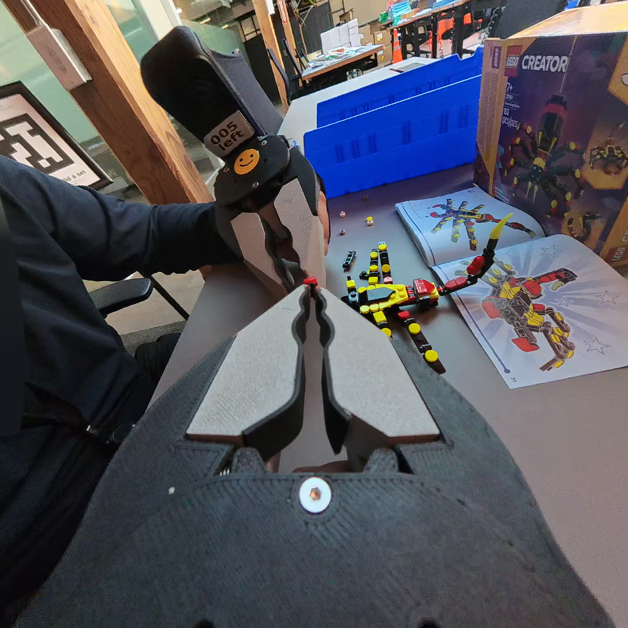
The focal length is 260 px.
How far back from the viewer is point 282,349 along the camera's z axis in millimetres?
91

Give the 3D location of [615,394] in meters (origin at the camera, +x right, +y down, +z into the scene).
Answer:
(0.171, 0.046, 0.150)

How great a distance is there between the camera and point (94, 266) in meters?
0.366

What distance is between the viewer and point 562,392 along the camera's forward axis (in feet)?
0.518

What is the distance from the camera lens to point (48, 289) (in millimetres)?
309

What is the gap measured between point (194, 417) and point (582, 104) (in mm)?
287

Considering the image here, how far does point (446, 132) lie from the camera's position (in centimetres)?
35.5

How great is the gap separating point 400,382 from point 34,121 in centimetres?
123.6

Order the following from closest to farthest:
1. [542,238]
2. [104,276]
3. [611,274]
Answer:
[611,274], [542,238], [104,276]

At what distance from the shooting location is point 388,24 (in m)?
4.828

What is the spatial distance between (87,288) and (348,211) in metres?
1.705

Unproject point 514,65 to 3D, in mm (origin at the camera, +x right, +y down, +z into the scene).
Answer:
(169, -209, 221)

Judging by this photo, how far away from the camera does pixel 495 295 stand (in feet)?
0.695

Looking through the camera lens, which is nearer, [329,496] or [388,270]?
[329,496]

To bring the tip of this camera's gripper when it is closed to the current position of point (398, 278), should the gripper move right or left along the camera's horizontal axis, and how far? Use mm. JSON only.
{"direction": "right", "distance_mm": 86}

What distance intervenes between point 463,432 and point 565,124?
0.832 feet

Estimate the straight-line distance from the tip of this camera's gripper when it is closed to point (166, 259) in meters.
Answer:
0.335

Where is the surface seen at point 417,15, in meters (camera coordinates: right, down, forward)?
(1.508, -4.347, 3.838)

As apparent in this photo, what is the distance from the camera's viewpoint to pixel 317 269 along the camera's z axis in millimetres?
182

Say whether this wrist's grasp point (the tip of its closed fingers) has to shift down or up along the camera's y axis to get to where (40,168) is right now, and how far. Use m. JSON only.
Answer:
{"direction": "up", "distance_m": 0.414}

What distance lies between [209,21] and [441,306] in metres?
7.280

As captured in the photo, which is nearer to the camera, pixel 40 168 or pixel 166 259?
pixel 166 259

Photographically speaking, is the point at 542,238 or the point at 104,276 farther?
the point at 104,276

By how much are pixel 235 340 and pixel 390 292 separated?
0.526ft

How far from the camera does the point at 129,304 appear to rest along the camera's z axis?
1.733ft

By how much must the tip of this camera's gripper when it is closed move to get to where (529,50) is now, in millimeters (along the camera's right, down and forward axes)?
(167, -189, 51)

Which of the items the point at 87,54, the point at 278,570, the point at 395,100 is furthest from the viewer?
the point at 87,54
